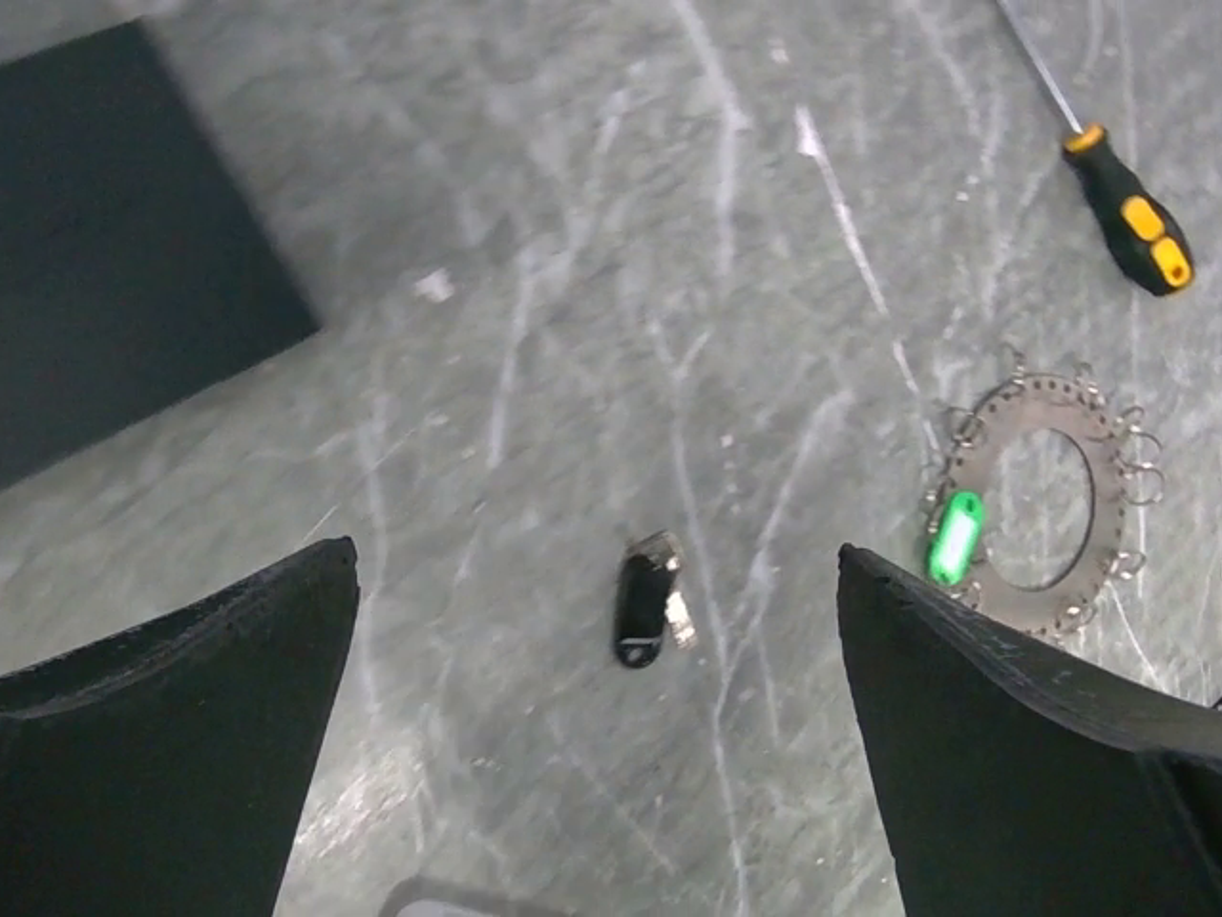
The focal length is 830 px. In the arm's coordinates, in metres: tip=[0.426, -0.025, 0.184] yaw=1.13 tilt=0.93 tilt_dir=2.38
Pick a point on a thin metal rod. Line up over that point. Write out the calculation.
Thin metal rod: at (1054, 90)
Spot straight below the gripper: (432, 498)
Gap right in the image: about 0.309 m
Gap up in the image: about 0.202 m
Image right, in the arm's axes = (cos(yaw), sin(yaw)) = (cos(1.13), sin(1.13)) = (0.427, 0.904)
Image up, in the arm's axes = (-sin(yaw), cos(yaw)) = (-0.904, 0.427)
Move = gap right * image right + gap up * image up = 0.309 * (0.427, 0.904) + 0.202 * (-0.904, 0.427) = (-0.051, 0.366) m
Goal = tip + move = (0.426, -0.025) + (-0.051, 0.366) = (0.375, 0.341) m
Distance to move = sqrt((-0.051)^2 + 0.366^2) = 0.370 m
Lined up before moving (within 0.02 m)? 0.370 >= 0.02, so no
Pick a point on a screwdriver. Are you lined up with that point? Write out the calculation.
Screwdriver: at (1144, 237)
Spot straight below the gripper: (432, 498)
Gap right in the image: about 0.354 m
Gap up in the image: about 0.129 m
Image right, in the arm's axes = (cos(yaw), sin(yaw)) = (cos(1.13), sin(1.13)) = (0.427, 0.904)
Image up, in the arm's axes = (-sin(yaw), cos(yaw)) = (-0.904, 0.427)
Move = gap right * image right + gap up * image up = 0.354 * (0.427, 0.904) + 0.129 * (-0.904, 0.427) = (0.035, 0.375) m
Goal = tip + move = (0.426, -0.025) + (0.035, 0.375) = (0.461, 0.350) m
Distance to move = sqrt(0.035^2 + 0.375^2) = 0.377 m
Lined up (within 0.02 m)? 0.377 >= 0.02, so no
